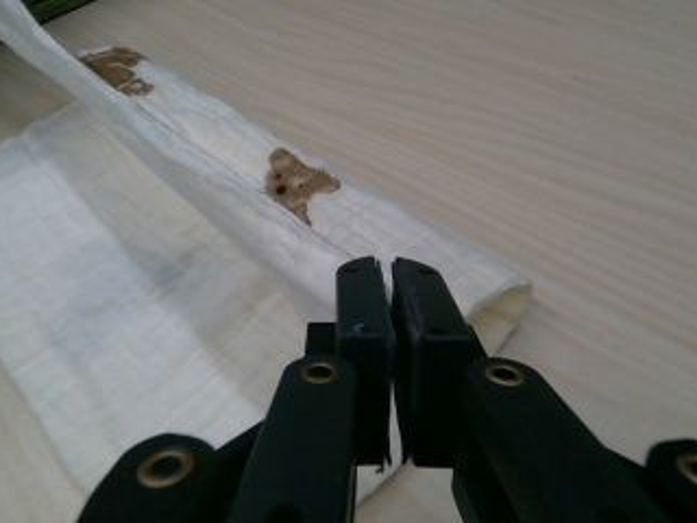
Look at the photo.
Depth reading at the point at 652,347, in cm?
=> 17.2 centimetres
Out of the point at 271,73 and the point at 547,177, which is closer in?
=> The point at 547,177
Tell me the distance between the camera and the point at 20,303. Give it in cm.
=> 20.6 centimetres
Find the depth of the point at 101,155. Give it in cm.
=> 26.6 centimetres
I want to know how far the point at 306,238 is from the camera. Give it in cm.
=> 13.8 centimetres
Distance from camera to the point at 149,62: does it exceed 47 centimetres?
=> No
how far away is the point at 547,177 from the point at 306,238
Give it in cm.
=> 14.5 centimetres
